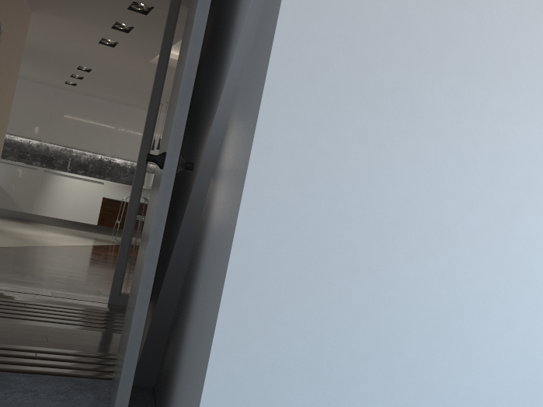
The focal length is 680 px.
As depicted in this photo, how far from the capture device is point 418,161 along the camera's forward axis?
179 cm

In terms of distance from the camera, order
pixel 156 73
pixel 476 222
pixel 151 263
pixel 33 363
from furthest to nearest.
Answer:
pixel 156 73, pixel 33 363, pixel 151 263, pixel 476 222

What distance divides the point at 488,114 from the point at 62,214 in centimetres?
1191

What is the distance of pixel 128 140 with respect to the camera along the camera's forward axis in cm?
1361

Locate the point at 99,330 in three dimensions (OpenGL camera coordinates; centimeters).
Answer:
(-102, -76, -420)

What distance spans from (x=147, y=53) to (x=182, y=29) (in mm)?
3003

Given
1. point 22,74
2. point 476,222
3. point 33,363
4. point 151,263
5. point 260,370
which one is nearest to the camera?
point 260,370

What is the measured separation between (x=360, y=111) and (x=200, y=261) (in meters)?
0.83

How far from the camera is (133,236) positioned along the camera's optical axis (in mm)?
5296

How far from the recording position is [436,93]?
1.79 m

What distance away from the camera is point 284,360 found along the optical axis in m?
1.72

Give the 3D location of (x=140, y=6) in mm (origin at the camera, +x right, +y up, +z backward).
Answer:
(-1175, 1782, -6375)

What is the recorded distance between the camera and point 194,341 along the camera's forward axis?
6.65 ft

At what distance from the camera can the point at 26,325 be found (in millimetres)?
3986

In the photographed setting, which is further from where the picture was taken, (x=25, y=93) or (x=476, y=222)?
(x=25, y=93)

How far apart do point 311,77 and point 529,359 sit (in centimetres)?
100

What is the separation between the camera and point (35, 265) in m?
6.73

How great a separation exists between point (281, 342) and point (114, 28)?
6312 millimetres

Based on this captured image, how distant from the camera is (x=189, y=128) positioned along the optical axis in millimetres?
2957

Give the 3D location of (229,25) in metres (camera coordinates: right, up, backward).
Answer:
(-0.14, 0.63, -2.44)

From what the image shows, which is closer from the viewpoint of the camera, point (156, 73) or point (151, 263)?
point (151, 263)

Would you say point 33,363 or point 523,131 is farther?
point 33,363

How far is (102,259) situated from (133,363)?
650 cm
